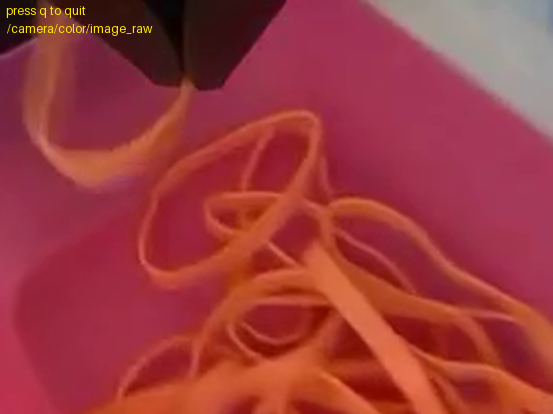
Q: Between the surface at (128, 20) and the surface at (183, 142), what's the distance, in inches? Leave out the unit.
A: 6.1
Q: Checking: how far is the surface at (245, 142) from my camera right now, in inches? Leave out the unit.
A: 9.1
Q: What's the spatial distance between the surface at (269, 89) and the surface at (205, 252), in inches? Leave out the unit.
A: 2.2
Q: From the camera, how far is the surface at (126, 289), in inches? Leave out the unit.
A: 8.2
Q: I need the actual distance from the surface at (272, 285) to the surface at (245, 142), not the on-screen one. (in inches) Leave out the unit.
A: 2.3
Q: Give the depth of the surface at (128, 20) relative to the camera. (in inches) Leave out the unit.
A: 3.2
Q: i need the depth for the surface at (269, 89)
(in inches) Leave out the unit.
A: 8.9
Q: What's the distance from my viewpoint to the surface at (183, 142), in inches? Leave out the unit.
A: 9.3
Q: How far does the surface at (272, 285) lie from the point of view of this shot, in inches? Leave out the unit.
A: 7.5
